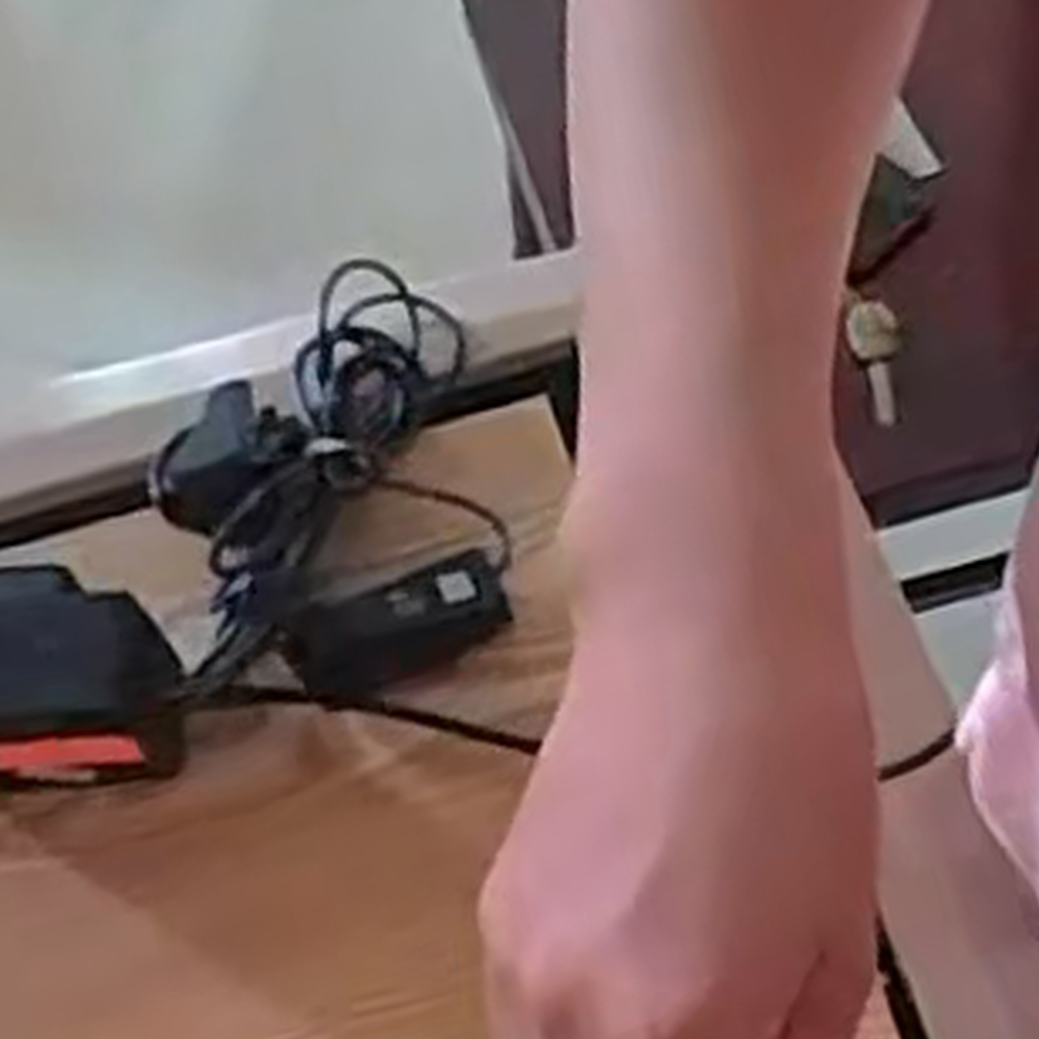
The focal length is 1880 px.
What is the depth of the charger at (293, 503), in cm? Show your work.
Endpoints: (358, 257), (358, 715)
Real size ~ 16.5 cm
Size in pixels = 715 - 257 = 458 px
Depth = focal length * real size / size in pixels = 1880 * 16.5 / 458 = 67.7 cm
